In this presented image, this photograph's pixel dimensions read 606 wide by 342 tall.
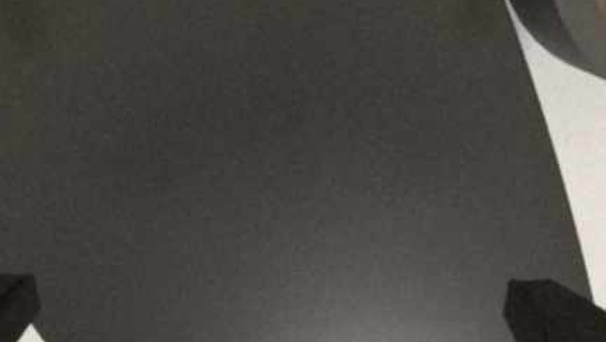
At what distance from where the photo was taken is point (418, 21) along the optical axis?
5.01 inches

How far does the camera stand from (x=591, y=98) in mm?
225

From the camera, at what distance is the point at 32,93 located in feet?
0.437

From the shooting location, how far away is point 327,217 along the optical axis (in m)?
0.143

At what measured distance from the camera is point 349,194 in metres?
0.141

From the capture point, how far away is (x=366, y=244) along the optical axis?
146 mm

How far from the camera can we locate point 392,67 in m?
0.131

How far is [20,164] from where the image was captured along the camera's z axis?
139 millimetres
